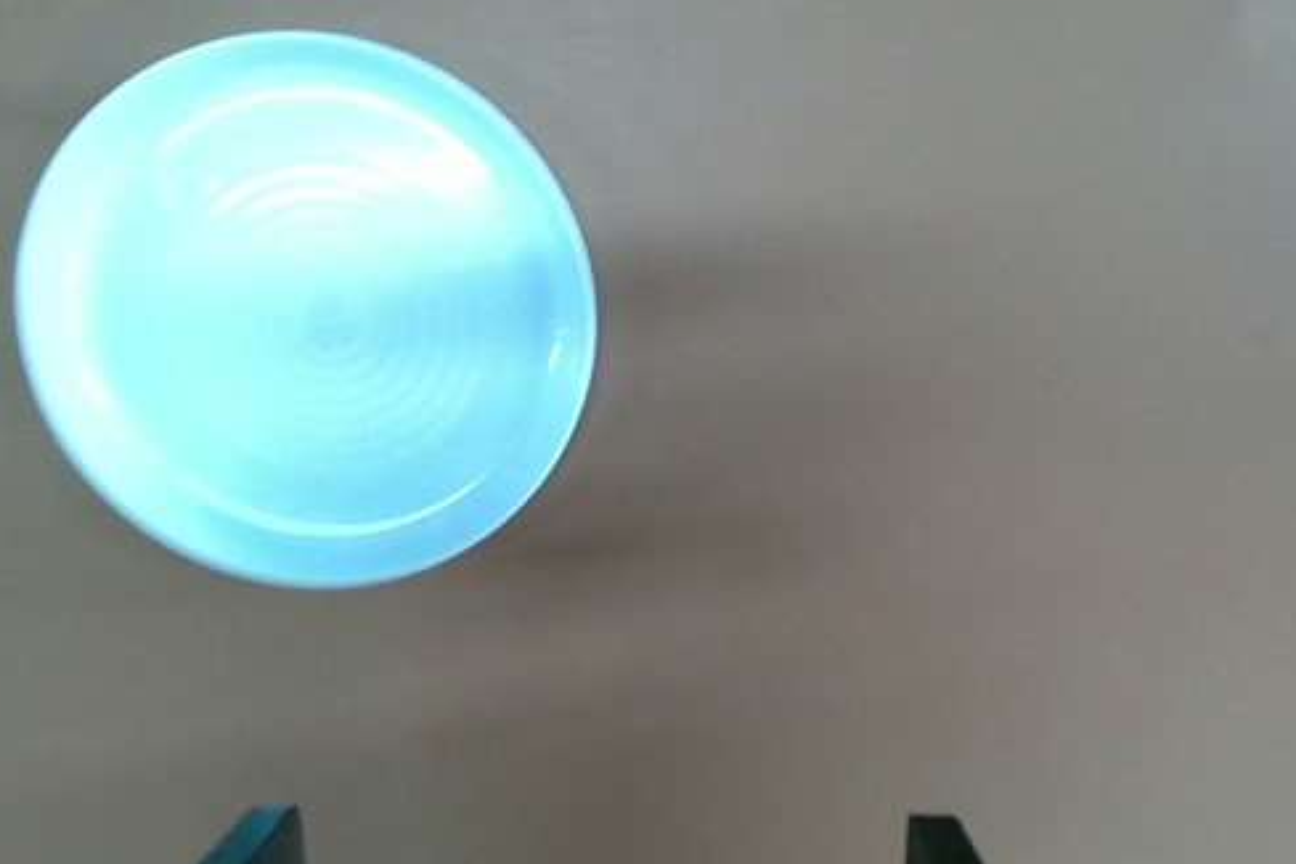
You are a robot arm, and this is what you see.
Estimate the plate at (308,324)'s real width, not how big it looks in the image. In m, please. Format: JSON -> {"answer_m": 0.193}
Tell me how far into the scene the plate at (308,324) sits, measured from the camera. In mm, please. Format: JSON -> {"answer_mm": 362}
